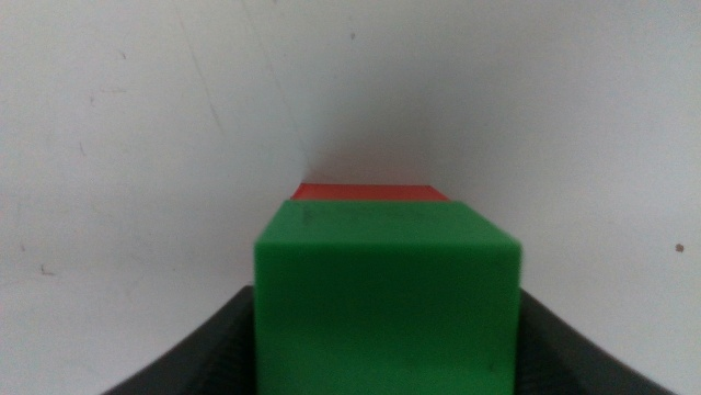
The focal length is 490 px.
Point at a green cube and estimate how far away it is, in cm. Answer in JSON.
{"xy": [388, 274], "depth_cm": 9.5}
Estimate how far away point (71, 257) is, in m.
0.186
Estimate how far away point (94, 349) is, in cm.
19.3
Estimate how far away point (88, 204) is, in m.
0.183
